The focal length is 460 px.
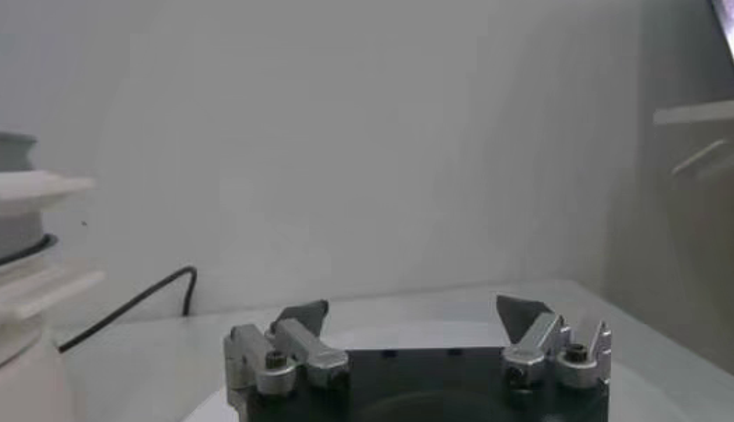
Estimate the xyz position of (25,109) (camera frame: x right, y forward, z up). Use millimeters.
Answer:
(-410, 583, 122)

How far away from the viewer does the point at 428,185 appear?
623mm

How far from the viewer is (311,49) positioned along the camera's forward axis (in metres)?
0.594

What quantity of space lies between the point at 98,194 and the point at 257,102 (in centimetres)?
22.7

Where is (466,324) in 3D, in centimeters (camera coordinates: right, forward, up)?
(10.5, 48.0, -12.0)

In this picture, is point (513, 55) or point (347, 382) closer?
point (347, 382)

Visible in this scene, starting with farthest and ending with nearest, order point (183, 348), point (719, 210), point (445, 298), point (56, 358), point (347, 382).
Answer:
point (719, 210), point (445, 298), point (183, 348), point (56, 358), point (347, 382)

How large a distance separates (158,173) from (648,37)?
2.272ft

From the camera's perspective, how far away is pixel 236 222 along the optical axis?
0.609 m

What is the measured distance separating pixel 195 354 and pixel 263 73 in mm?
341

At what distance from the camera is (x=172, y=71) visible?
23.01 inches

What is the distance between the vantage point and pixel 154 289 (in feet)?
1.741

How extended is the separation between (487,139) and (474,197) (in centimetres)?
8.3

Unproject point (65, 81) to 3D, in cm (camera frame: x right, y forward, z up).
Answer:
(-36.3, 58.0, 15.6)

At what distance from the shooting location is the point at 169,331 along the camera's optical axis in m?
0.553

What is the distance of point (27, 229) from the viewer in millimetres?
292

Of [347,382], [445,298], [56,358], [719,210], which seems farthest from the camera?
[719,210]

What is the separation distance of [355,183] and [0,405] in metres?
0.418

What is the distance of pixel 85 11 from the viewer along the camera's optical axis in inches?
22.39

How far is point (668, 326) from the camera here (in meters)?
0.668

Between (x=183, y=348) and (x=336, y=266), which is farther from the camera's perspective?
(x=336, y=266)

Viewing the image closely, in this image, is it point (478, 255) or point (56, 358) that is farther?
point (478, 255)

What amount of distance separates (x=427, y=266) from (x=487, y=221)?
104mm
